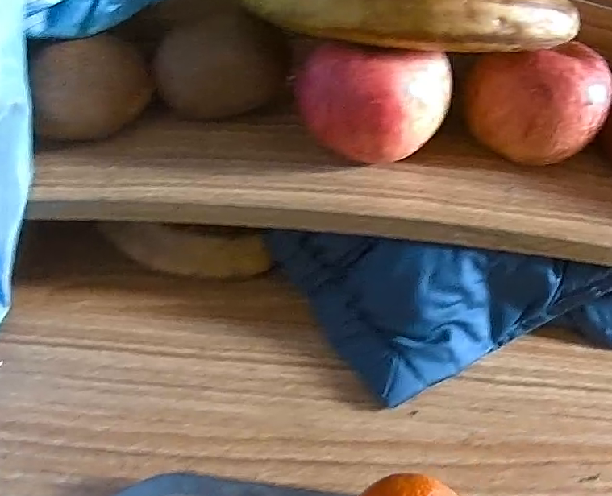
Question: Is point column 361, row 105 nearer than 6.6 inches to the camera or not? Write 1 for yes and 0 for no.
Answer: 0

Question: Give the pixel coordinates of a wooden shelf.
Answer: column 484, row 204

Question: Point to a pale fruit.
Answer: column 193, row 253

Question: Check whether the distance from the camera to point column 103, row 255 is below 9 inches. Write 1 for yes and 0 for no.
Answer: 0

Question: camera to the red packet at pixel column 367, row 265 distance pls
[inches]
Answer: I'd need a view that shows the red packet, and this one doesn't.

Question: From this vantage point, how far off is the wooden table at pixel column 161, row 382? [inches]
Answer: 10.0 inches

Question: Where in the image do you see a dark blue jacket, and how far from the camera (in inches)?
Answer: column 468, row 309, 10.0 inches

